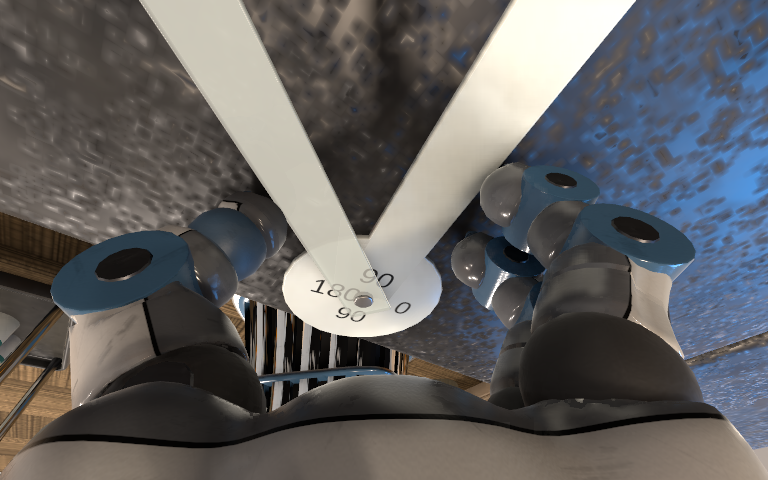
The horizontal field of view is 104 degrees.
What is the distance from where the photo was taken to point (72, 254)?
82.1 cm

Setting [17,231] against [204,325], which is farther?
[17,231]

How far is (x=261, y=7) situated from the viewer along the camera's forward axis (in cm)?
7.5

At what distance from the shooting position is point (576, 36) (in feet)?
0.260

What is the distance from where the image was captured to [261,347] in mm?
551

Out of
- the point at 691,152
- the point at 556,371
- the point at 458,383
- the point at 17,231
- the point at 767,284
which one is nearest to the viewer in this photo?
the point at 556,371

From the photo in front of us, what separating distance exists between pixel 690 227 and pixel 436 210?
11.5 cm

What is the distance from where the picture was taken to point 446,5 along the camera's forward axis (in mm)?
76

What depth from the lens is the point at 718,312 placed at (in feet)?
0.596

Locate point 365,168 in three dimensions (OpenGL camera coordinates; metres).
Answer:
(-0.007, 0.025, -0.106)

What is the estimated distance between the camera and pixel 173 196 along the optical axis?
11.2 centimetres

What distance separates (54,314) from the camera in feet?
2.137

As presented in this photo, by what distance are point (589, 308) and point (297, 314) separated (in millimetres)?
137

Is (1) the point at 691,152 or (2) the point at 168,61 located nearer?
(2) the point at 168,61

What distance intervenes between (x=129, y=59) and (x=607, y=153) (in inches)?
5.94

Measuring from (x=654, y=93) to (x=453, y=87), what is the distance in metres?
0.063

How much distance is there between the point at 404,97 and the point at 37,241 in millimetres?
1149

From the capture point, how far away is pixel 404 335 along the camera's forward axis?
0.187 metres

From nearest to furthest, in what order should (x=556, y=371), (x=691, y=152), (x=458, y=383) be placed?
(x=556, y=371)
(x=691, y=152)
(x=458, y=383)

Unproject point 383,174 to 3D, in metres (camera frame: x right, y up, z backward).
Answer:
(0.000, 0.024, -0.108)

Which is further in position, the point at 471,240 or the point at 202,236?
the point at 471,240

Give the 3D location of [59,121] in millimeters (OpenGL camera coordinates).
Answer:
(-99, 36, -92)
